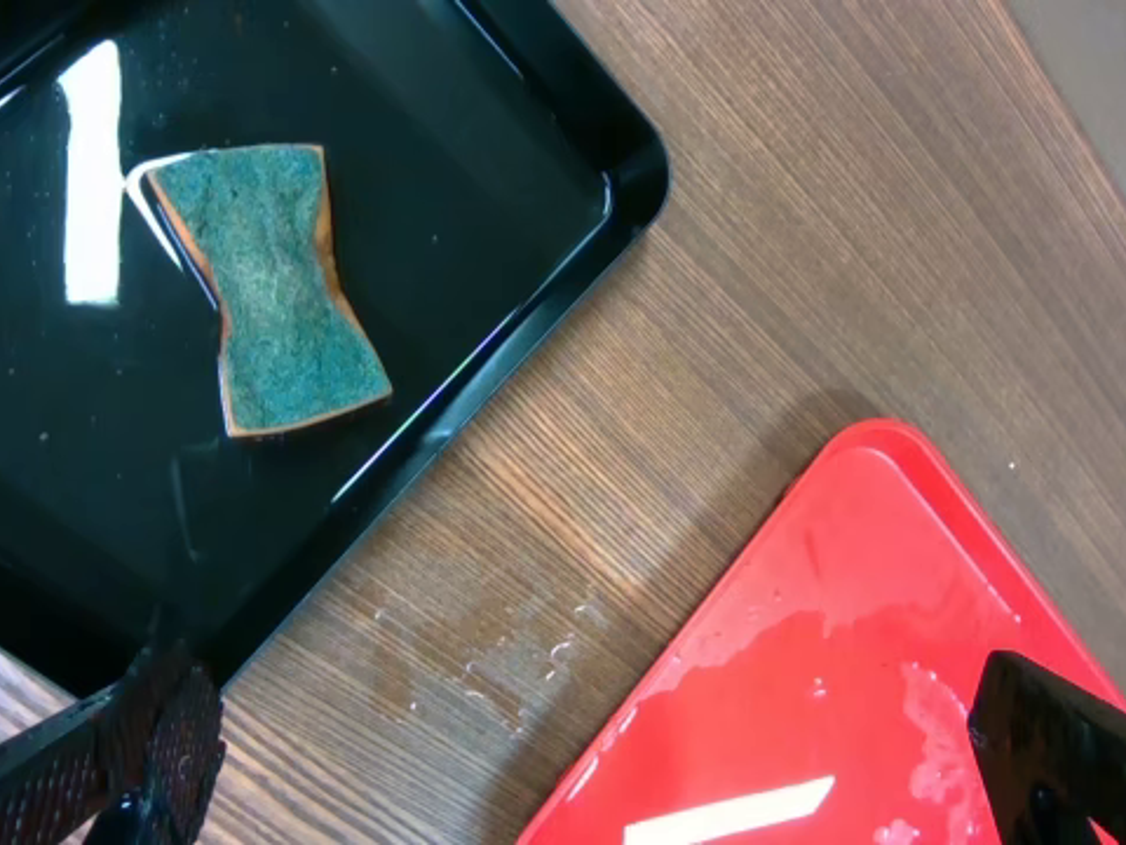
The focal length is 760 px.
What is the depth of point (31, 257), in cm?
24.4
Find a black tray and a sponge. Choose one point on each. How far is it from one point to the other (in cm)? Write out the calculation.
Black tray: at (48, 477), depth ~ 24.8 cm
Sponge: at (242, 198), depth ~ 23.8 cm
Offset in the image plane ~ 11.2 cm
Depth offset = 24.8 - 23.8 = 1.0 cm
Straight-line distance = sqrt(offset in the image plane**2 + depth offset**2) = sqrt(11.2**2 + 1.0**2) = 11.2 cm
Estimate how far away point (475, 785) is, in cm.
31.0
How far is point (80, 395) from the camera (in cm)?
25.1
